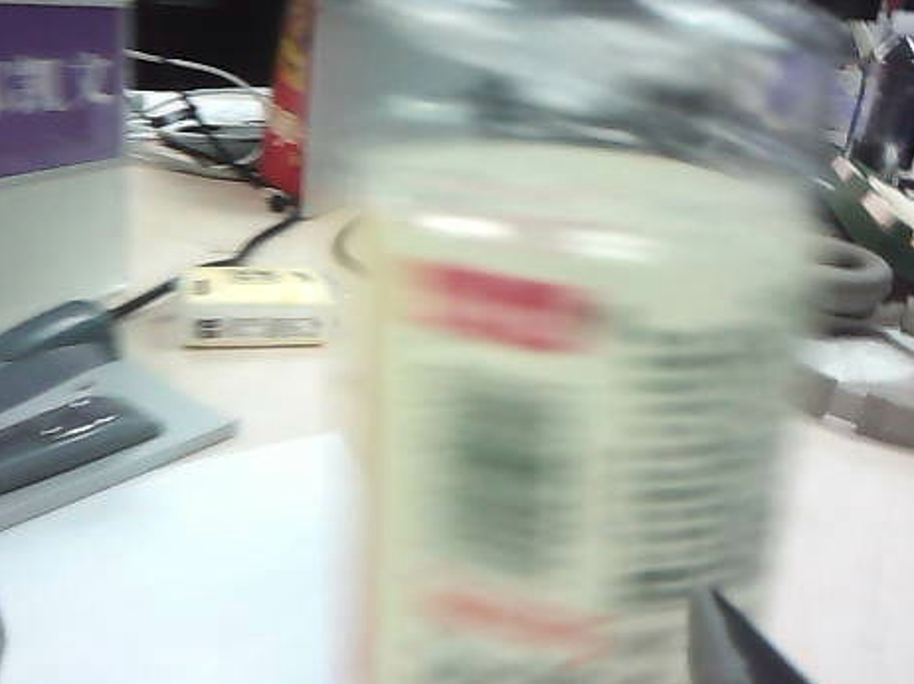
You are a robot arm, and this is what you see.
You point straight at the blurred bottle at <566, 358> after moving 2.5 cm right and 1.9 cm up.
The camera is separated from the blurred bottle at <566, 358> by 10.0 cm.
